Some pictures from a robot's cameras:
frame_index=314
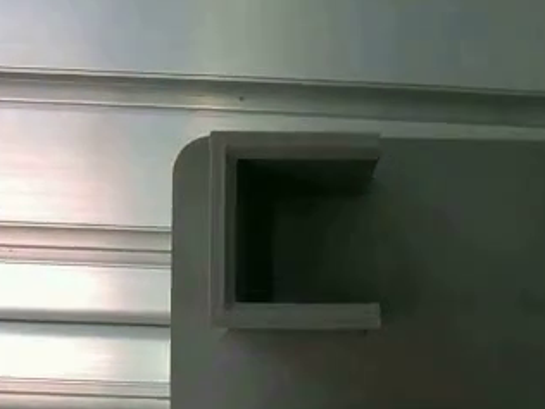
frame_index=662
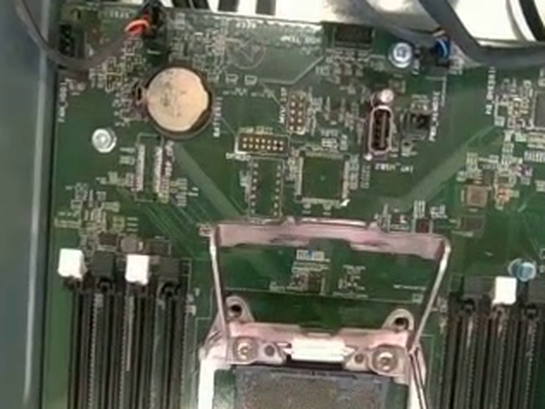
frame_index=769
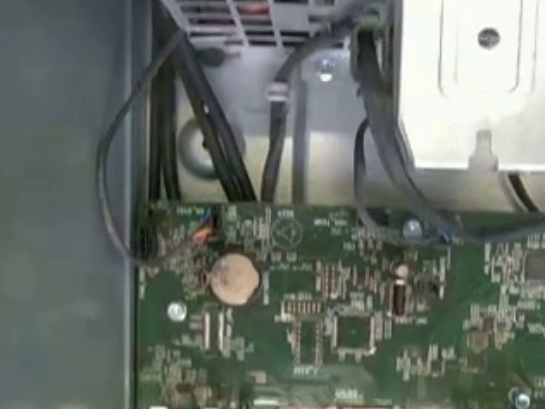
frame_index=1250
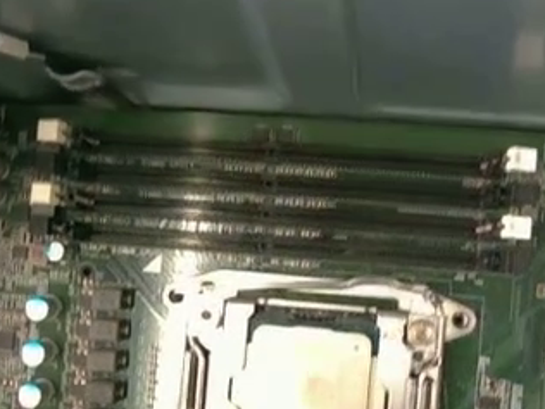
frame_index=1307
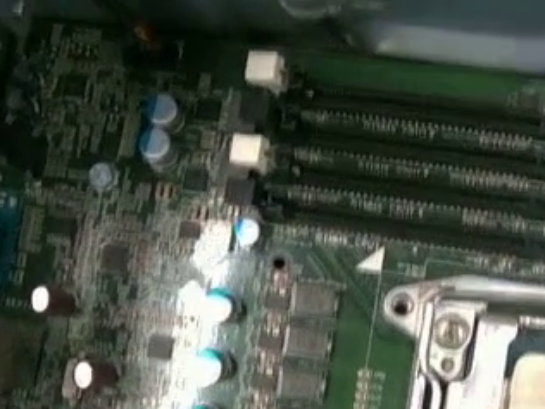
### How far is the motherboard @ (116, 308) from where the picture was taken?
Roughly 179 mm

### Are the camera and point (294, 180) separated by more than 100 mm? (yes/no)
Yes

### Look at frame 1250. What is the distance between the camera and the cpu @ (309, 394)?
Roughly 213 mm

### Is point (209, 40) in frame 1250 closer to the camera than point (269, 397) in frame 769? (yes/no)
Yes

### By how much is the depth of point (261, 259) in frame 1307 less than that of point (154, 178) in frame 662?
55 mm

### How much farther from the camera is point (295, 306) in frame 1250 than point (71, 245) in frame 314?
43 mm

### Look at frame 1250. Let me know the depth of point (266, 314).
Roughly 223 mm

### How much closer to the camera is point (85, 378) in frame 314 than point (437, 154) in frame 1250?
51 mm

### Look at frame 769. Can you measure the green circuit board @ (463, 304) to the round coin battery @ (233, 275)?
Roughly 94 mm

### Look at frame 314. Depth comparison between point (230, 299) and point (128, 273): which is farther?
Point (128, 273)

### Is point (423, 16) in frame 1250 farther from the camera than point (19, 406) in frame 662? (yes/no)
No

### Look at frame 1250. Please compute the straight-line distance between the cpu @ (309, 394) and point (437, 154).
Roughly 88 mm

